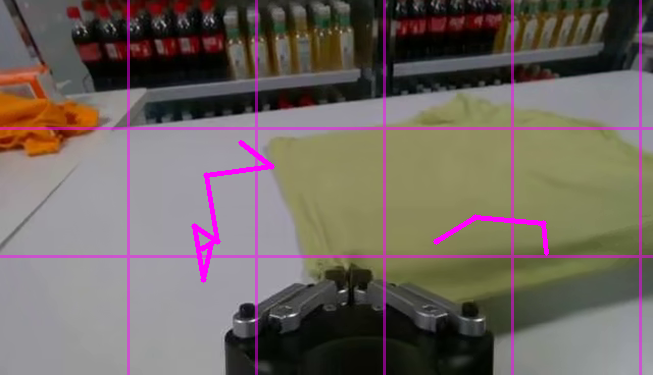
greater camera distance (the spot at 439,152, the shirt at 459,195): The spot at 439,152
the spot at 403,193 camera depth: 38.8cm
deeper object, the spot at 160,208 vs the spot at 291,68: The spot at 291,68
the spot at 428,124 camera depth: 53.7cm
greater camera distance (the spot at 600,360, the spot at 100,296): The spot at 100,296
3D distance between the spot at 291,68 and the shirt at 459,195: 91.3cm
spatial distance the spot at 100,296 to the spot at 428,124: 48.1cm
